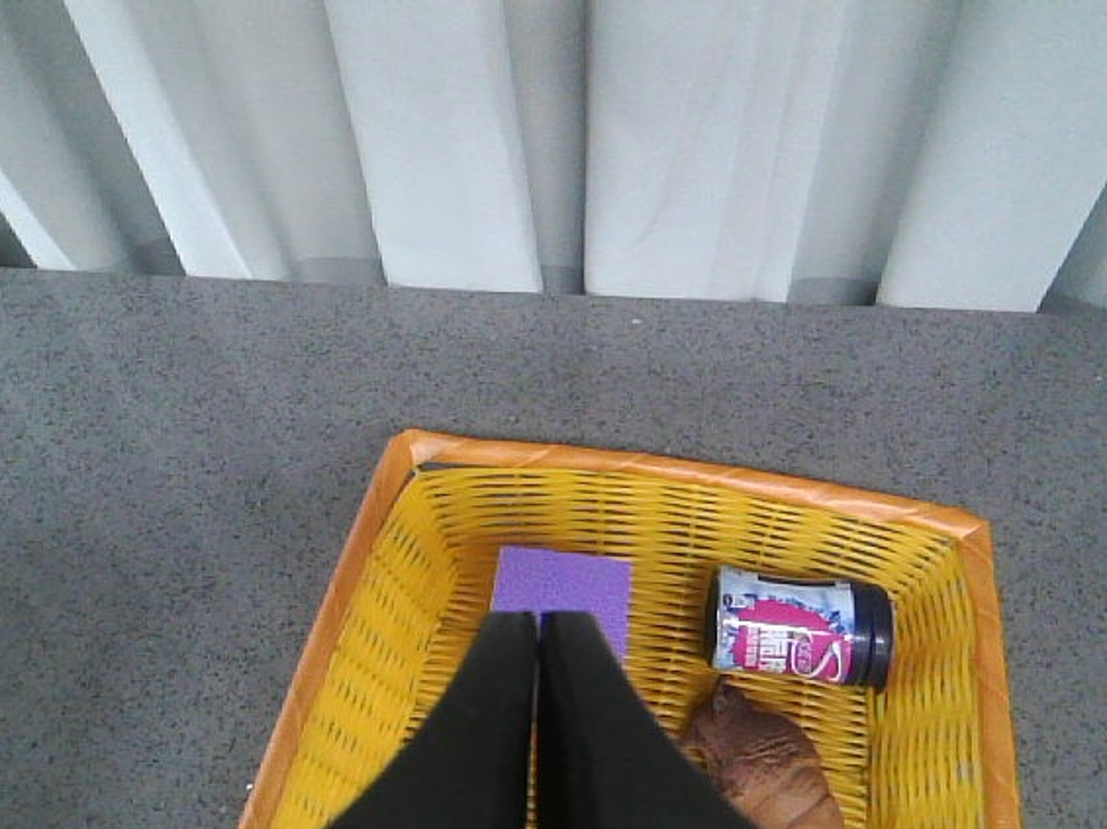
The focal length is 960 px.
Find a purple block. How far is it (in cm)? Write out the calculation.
Location: (539, 579)
Endpoints: (494, 589), (627, 610)
Span in the image = √((627 − 494)² + (610 − 589)²) = 135 px
Physical span ≈ 5.9 cm
Depth = focal length × physical span / span in the image = 960 × 5.9 / 135 = 42.0 cm
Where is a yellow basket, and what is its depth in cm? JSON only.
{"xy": [915, 755], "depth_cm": 41.6}
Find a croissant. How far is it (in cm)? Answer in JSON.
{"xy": [763, 763], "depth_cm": 41.1}
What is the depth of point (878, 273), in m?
0.608
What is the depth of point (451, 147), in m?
0.523
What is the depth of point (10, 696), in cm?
47.9
